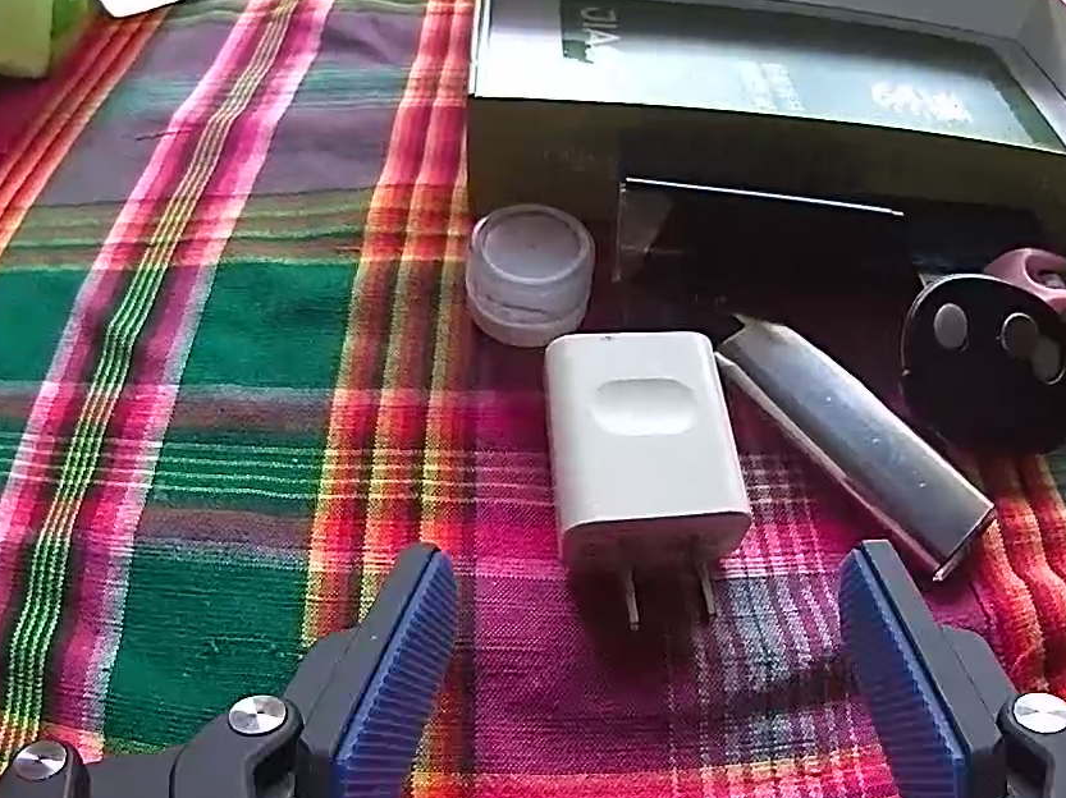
Operator: In an upside-down mirrored copy of this picture, flipped only top to bottom, which half holds the black round disc: left or right?
Robot: right
Operator: Seen from the camera, which direction should I sweep my arm to get from the silver lighter over to the white charger plug: right or left?
Robot: left
Operator: Is pulling the white charger plug to the right in the photo a way to move it away from the silver lighter?
Robot: no
